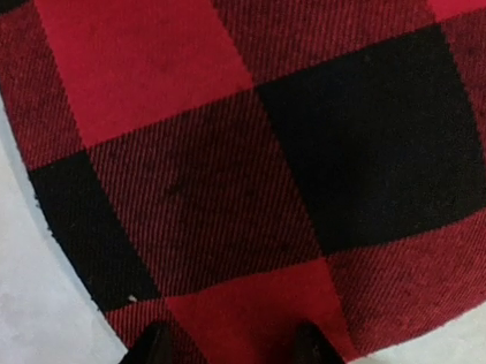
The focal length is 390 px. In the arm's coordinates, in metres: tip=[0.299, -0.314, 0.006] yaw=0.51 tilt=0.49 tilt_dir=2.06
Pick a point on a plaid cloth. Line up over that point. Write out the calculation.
Plaid cloth: pixel (301, 92)
Going straight down, the gripper lands at: (232, 342)
Gap right in the picture ≈ 0.015 m
Gap up in the picture ≈ 0.062 m
Picture right, in the arm's axes = (cos(yaw), sin(yaw)) = (cos(0.51), sin(0.51)) = (0.873, 0.488)
Picture up, in the arm's axes = (-sin(yaw), cos(yaw)) = (-0.488, 0.873)
Move = gap right · picture right + gap up · picture up = 0.015 · (0.873, 0.488) + 0.062 · (-0.488, 0.873) = (-0.017, 0.061) m
Goal = tip + move = (0.299, -0.314) + (-0.017, 0.061) = (0.282, -0.253) m
Distance to move = √((-0.017)² + 0.061²) = 0.063 m
Lined up before the move (within 0.02 m)? 0.063 ≥ 0.02, so no
